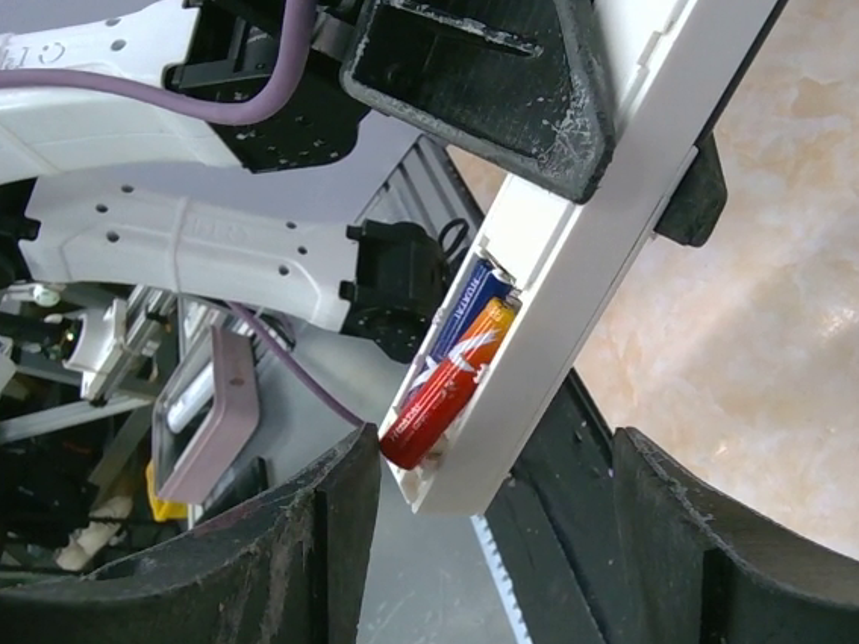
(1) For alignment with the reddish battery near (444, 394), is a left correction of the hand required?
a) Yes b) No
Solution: a)
